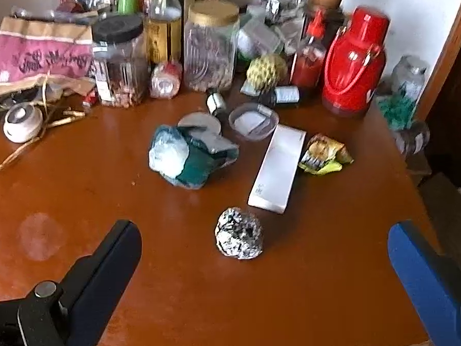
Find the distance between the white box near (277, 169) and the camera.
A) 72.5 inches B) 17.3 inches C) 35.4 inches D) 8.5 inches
B) 17.3 inches
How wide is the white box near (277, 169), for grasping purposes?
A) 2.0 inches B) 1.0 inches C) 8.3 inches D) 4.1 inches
A) 2.0 inches
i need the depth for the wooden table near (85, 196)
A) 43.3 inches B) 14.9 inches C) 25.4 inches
B) 14.9 inches
